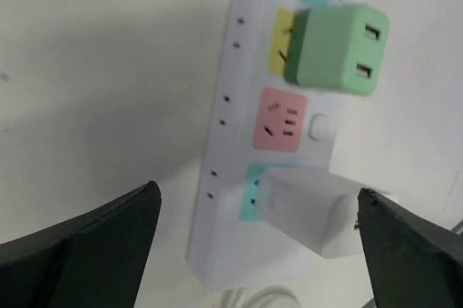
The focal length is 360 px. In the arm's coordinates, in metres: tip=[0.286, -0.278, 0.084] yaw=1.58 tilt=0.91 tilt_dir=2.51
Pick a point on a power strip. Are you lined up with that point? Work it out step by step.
Power strip: at (269, 122)
Where the gripper would land if lowered straight down: (185, 163)
Error right in the picture ≈ 0.036 m
Error up in the picture ≈ 0.025 m
Picture right, in the arm's axes = (cos(yaw), sin(yaw)) = (cos(1.58), sin(1.58)) = (-0.009, 1.000)
Picture up, in the arm's axes = (-sin(yaw), cos(yaw)) = (-1.000, -0.009)
Move = error right * picture right + error up * picture up = 0.036 * (-0.009, 1.000) + 0.025 * (-1.000, -0.009) = (-0.025, 0.036) m
Goal = tip + move = (0.286, -0.278) + (-0.025, 0.036) = (0.261, -0.242) m
Length of the move = sqrt((-0.025)^2 + 0.036^2) = 0.044 m
Lined up (within 0.02 m)? 0.044 >= 0.02, so no
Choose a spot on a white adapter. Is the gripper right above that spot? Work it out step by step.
White adapter: at (310, 204)
Where the gripper would land if lowered straight down: (185, 163)
Error right in the picture ≈ 0.033 m
Error up in the picture ≈ -0.011 m
Picture right, in the arm's axes = (cos(yaw), sin(yaw)) = (cos(1.58), sin(1.58)) = (-0.009, 1.000)
Picture up, in the arm's axes = (-sin(yaw), cos(yaw)) = (-1.000, -0.009)
Move = error right * picture right + error up * picture up = 0.033 * (-0.009, 1.000) + (-0.011) * (-1.000, -0.009) = (0.011, 0.033) m
Goal = tip + move = (0.286, -0.278) + (0.011, 0.033) = (0.297, -0.245) m
Length of the move = sqrt(0.011^2 + 0.033^2) = 0.035 m
Lined up (within 0.02 m)? 0.035 >= 0.02, so no
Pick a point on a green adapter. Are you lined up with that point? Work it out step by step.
Green adapter: at (338, 43)
Where the gripper would land if lowered straight down: (185, 163)
Error right in the picture ≈ 0.046 m
Error up in the picture ≈ 0.065 m
Picture right, in the arm's axes = (cos(yaw), sin(yaw)) = (cos(1.58), sin(1.58)) = (-0.009, 1.000)
Picture up, in the arm's axes = (-sin(yaw), cos(yaw)) = (-1.000, -0.009)
Move = error right * picture right + error up * picture up = 0.046 * (-0.009, 1.000) + 0.065 * (-1.000, -0.009) = (-0.065, 0.045) m
Goal = tip + move = (0.286, -0.278) + (-0.065, 0.045) = (0.221, -0.233) m
Length of the move = sqrt((-0.065)^2 + 0.045^2) = 0.079 m
Lined up (within 0.02 m)? 0.079 >= 0.02, so no
